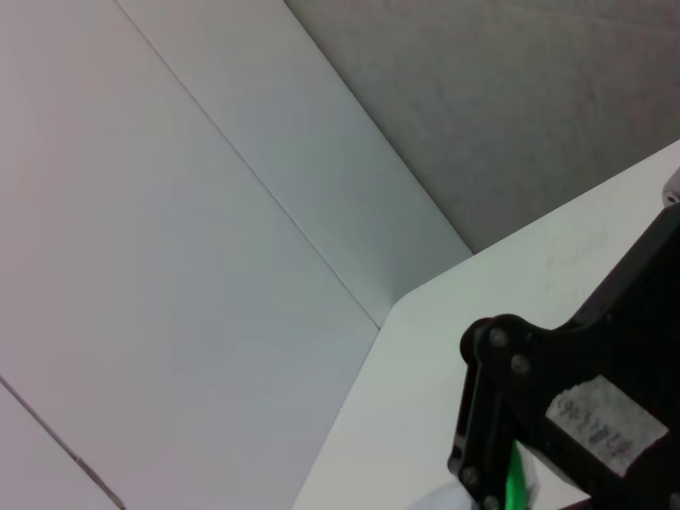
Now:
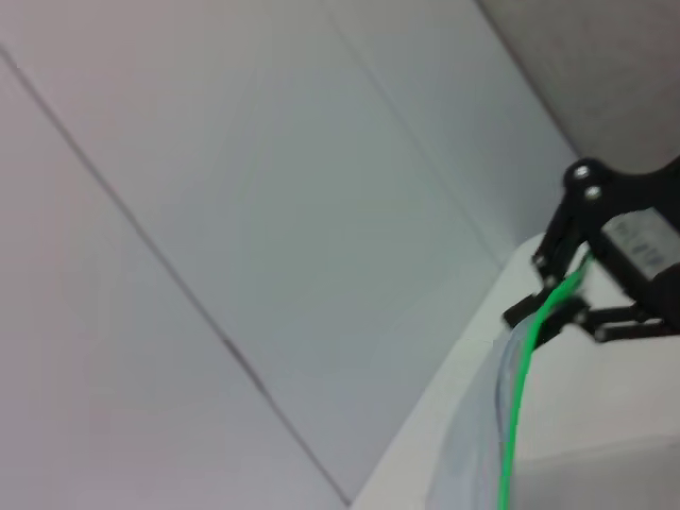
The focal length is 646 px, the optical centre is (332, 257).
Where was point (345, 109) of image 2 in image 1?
[205, 183]
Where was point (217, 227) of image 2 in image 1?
[62, 327]
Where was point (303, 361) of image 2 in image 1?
[175, 466]
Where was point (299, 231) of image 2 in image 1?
[161, 318]
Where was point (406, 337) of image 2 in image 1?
[289, 418]
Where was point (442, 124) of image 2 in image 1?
[308, 190]
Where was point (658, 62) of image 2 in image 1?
[503, 118]
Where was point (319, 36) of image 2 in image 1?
[170, 109]
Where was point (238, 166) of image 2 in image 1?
[85, 255]
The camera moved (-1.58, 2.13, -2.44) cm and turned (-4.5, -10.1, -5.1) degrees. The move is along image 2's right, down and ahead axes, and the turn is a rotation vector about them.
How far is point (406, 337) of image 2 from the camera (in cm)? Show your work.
Match in image 1: (289, 418)
Lens distortion: small
Without the rotation = (289, 418) rotated by (4.5, 10.1, 5.1) degrees = (391, 366)
Shift in y = 366 - 337 = 29 px
Pixels from centre = 366 - 257 = 109 px
Depth = (focal length * move down - pixels from centre * move ahead) / shift = (646 * 2.13 - 109 * (-2.44)) / 29 = (1375.98 - (-265.96)) / 29 = 1641.94 / 29 = 56.6 cm
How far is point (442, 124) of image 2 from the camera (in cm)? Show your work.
Match in image 1: (308, 190)
Lens distortion: small
Without the rotation = (308, 190) rotated by (4.5, 10.1, 5.1) degrees = (431, 140)
Shift in y = 140 - 124 = 16 px
Pixels from centre = 140 - 257 = -117 px
Depth = (focal length * move down - pixels from centre * move ahead) / shift = (646 * 2.13 - (-117) * (-2.44)) / 16 = (1375.98 - 285.48) / 16 = 1090.5 / 16 = 68.2 cm
